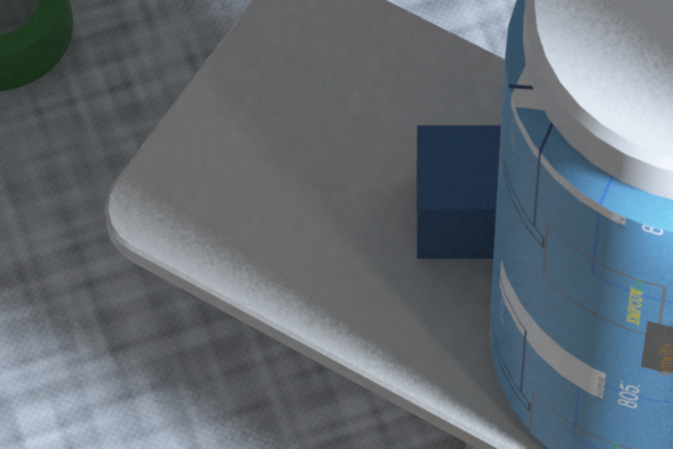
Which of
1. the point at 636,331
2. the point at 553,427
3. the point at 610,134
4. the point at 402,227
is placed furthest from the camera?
the point at 402,227

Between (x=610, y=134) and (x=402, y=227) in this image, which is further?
(x=402, y=227)

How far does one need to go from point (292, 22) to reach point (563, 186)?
7.56 inches

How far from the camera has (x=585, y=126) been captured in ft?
2.098

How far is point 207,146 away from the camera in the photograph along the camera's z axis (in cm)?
81.4

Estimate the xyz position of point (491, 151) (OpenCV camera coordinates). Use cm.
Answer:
(3.9, -1.8, 78.2)

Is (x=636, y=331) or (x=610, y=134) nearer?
(x=610, y=134)

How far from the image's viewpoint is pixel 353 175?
0.809 meters

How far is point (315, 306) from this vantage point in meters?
0.789

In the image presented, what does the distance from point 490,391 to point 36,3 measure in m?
0.246

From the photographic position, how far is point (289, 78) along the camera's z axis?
82.4cm

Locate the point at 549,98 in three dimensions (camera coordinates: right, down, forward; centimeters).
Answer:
(4.5, -2.6, 64.8)

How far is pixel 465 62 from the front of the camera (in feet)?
2.710

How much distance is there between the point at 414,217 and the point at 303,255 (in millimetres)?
31

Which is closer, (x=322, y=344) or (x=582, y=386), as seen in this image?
(x=582, y=386)

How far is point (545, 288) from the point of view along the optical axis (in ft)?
2.295

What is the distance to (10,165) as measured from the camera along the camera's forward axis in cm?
92.4

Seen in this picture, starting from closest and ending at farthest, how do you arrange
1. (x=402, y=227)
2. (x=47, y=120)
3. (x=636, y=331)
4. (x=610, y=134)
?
1. (x=610, y=134)
2. (x=636, y=331)
3. (x=402, y=227)
4. (x=47, y=120)

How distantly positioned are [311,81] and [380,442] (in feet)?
0.374

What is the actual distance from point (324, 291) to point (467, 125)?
0.205 feet

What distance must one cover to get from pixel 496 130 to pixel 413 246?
0.125 ft

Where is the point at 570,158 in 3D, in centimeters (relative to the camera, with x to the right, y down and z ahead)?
(4.9, -1.4, 65.3)

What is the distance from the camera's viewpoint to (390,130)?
32.11 inches
